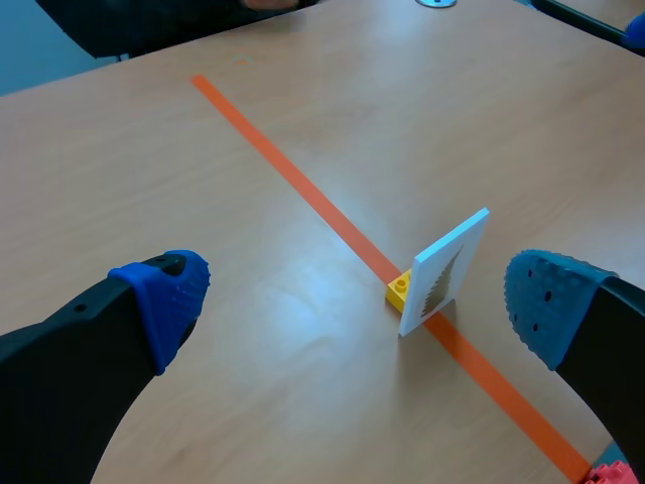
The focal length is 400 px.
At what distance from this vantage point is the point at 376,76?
0.53 m

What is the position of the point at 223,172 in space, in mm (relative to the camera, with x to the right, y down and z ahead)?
(-109, -82, 420)

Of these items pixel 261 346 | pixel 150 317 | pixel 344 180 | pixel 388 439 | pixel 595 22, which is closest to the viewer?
pixel 150 317

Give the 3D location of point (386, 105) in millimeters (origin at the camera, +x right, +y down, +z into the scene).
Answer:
(75, -179, 491)

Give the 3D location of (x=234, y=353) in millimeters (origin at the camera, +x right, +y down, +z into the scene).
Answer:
(-72, 81, 310)

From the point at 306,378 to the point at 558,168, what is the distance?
1.165ft

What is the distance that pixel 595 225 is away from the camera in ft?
1.27

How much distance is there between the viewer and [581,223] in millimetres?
390

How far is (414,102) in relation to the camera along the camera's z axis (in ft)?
1.62

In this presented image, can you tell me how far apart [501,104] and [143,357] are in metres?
0.53

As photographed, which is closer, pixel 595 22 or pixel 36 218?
pixel 36 218

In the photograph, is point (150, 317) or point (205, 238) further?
point (205, 238)

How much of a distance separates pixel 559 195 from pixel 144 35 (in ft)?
2.06

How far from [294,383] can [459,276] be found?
5.93 inches

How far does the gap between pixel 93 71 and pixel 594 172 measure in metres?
0.63

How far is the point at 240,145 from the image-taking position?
1.458ft

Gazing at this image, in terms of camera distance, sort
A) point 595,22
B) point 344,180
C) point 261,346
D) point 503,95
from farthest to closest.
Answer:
point 595,22, point 503,95, point 344,180, point 261,346

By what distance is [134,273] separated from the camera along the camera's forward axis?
8.4cm

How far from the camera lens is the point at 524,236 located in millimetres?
379

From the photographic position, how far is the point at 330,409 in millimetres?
287

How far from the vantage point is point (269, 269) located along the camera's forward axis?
354 mm

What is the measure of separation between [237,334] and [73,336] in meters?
0.26

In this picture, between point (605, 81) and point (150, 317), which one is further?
point (605, 81)
